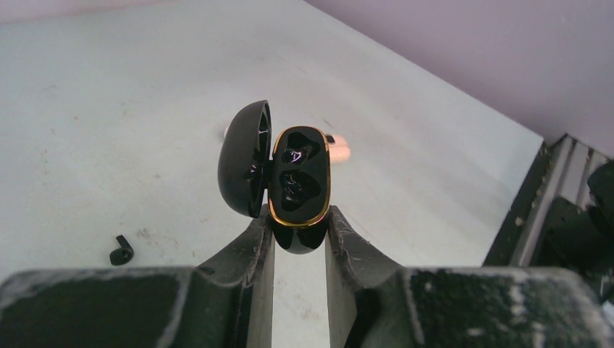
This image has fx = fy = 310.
How far back from the lens is the point at (234, 106)?
44.1 cm.
Next, the distance between the point at (234, 106) and the point at (305, 73).
16.0 cm.
Depth reading at the point at (21, 233)?
26.9 cm.
The point at (215, 77) vs the point at (135, 257): is the first one nearer the camera? Answer yes or no.
No.
How far off is the point at (395, 25) from whoever took this picture?
68.9 cm.
Can you tell how far the point at (305, 73) is from the camera?
53.9 cm.
